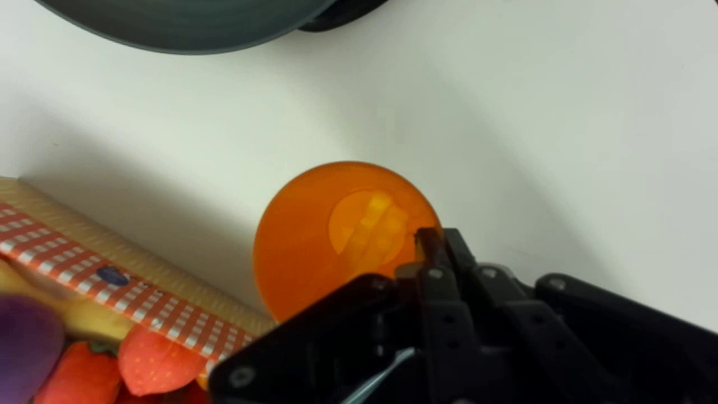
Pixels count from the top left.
- What's the camera's distance to the surface at <247, 294> (metres)?
- 0.334 metres
- Length of the straight line joining the surface at <299, 134> and the surface at <295, 239> (metres)?
- 0.139 metres
- Which one is closer to the lens, the surface at <299, 134> or the surface at <339, 291>, in this image?
- the surface at <339, 291>
- checking depth order, the surface at <295, 239> or the surface at <107, 156> nearer the camera?
- the surface at <295, 239>
